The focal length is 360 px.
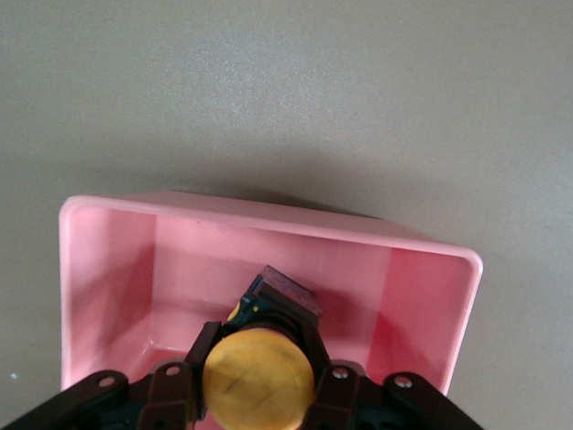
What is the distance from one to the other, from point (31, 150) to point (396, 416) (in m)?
0.203

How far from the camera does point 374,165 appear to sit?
0.603 feet

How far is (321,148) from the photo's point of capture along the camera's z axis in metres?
0.182

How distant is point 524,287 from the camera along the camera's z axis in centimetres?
19.9

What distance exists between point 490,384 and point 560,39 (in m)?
0.193

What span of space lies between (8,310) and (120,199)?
140 millimetres

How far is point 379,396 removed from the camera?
4.36 inches

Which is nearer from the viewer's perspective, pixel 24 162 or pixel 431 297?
pixel 431 297

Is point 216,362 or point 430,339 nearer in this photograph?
point 216,362

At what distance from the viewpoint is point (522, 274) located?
0.648 ft

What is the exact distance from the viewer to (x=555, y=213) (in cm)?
19.0

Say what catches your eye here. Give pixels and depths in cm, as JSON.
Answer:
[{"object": "yellow button", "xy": [258, 381], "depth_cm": 11.6}]

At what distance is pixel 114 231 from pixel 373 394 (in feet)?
0.377

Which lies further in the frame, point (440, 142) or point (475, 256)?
point (440, 142)

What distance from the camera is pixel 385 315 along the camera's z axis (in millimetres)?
190

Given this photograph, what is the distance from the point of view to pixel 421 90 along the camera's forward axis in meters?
0.176

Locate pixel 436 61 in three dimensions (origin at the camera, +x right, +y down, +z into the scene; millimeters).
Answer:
(74, -76, 174)

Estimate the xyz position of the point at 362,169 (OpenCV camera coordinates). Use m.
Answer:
(0.039, -0.024, 0.184)
